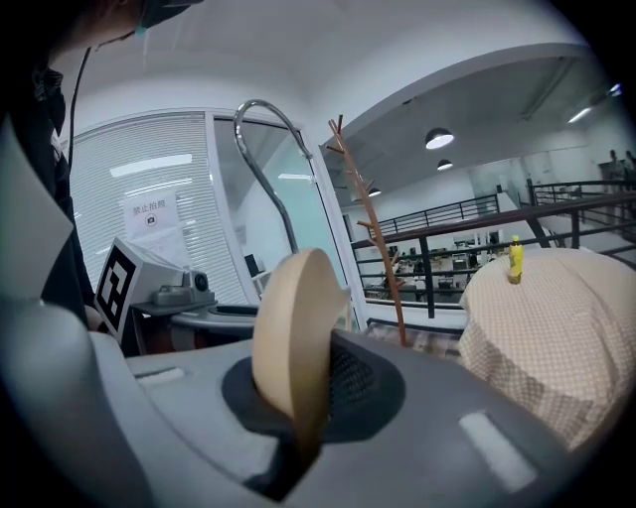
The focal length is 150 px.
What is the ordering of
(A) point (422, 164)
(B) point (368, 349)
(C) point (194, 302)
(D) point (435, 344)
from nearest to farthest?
(B) point (368, 349)
(C) point (194, 302)
(D) point (435, 344)
(A) point (422, 164)

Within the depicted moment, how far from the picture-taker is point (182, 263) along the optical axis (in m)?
0.663

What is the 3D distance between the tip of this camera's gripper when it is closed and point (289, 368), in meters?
0.050

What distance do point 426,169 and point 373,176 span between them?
7.489 feet

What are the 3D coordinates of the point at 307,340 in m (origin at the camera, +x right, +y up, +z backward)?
(-0.006, -0.045, -0.071)

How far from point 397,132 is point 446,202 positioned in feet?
11.484

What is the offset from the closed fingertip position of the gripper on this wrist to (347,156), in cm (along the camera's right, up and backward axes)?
(14.3, 52.8, -54.9)

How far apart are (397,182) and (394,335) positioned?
656.6cm

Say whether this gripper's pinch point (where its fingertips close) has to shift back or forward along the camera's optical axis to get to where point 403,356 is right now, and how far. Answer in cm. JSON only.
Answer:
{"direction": "back", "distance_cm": 4.4}

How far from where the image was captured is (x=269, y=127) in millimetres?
1198

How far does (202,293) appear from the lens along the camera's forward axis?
0.441 ft

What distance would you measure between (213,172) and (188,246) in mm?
512

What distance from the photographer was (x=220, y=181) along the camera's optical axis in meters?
0.831

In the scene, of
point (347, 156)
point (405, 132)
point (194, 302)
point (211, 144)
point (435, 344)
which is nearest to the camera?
point (194, 302)

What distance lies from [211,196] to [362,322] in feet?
6.196

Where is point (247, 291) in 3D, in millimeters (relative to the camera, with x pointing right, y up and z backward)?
(-461, -247, -900)

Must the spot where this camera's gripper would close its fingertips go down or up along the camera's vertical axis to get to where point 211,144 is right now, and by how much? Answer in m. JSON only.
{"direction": "up", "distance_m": 0.819}

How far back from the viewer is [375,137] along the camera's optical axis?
3.657m

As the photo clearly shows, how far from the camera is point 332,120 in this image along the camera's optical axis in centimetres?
63.2

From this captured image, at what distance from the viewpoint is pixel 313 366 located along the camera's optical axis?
0.072m

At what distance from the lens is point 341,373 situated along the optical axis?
0.080m

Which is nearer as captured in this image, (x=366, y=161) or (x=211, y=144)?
(x=211, y=144)

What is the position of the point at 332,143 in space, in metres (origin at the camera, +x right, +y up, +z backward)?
(0.149, 1.270, -1.508)

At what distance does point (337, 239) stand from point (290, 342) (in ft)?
4.929

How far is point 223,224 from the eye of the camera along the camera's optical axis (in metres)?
0.839

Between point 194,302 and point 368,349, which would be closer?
point 368,349
